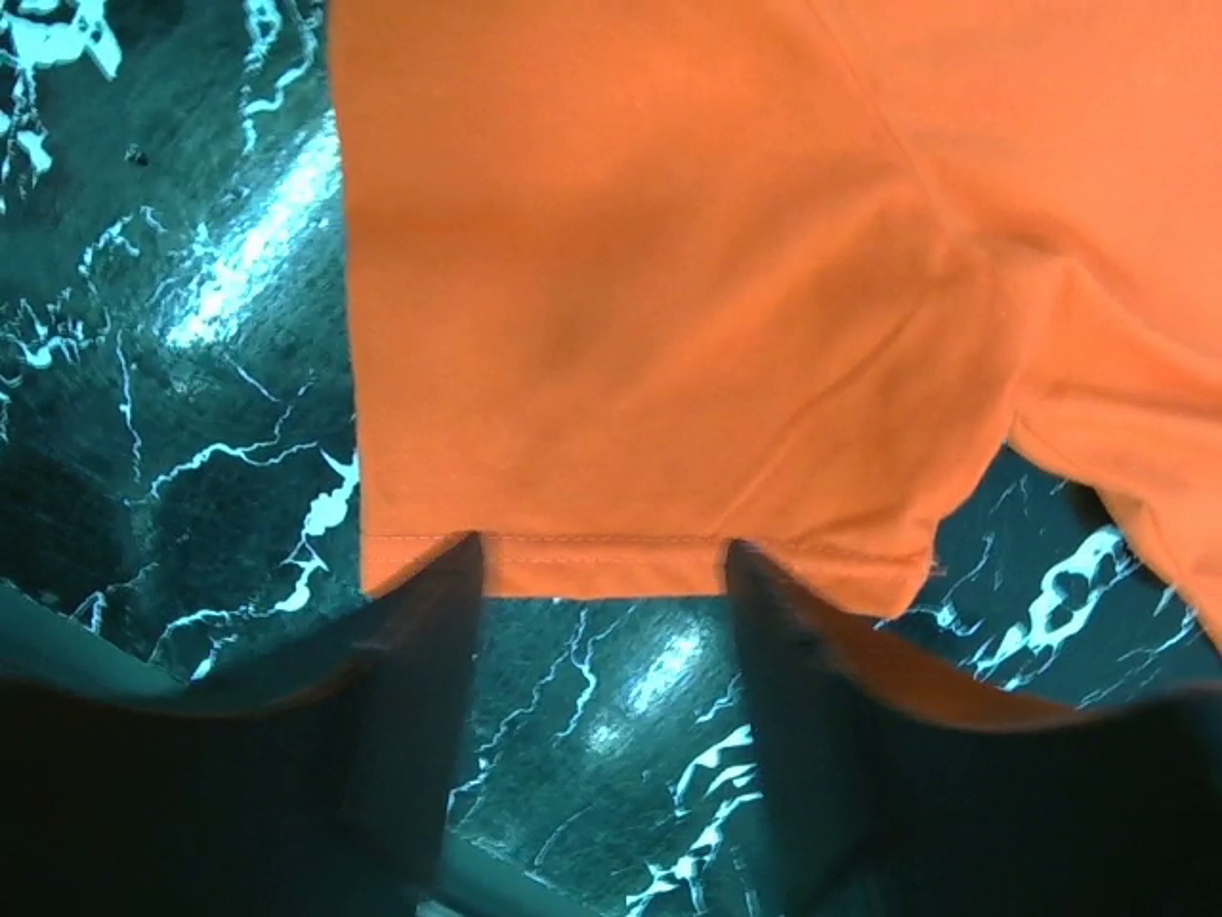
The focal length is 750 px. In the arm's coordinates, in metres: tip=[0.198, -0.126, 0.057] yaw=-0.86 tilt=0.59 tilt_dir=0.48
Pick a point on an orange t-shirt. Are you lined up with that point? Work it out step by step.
Orange t-shirt: at (732, 268)
Going straight down, the gripper lands at: (578, 487)
Offset right in the image ≈ 0.038 m
Offset up in the image ≈ 0.056 m
Image right, in the arm's axes = (cos(yaw), sin(yaw)) = (cos(-0.86), sin(-0.86)) = (0.652, -0.758)
Image up, in the arm's axes = (-sin(yaw), cos(yaw)) = (0.758, 0.652)
Move = offset right × image right + offset up × image up = 0.038 × (0.652, -0.758) + 0.056 × (0.758, 0.652) = (0.067, 0.008) m
Target = tip + move = (0.198, -0.126) + (0.067, 0.008) = (0.265, -0.118) m
Length of the move = √(0.067² + 0.008²) = 0.067 m
Lined up (within 0.02 m)? 0.067 ≥ 0.02, so no
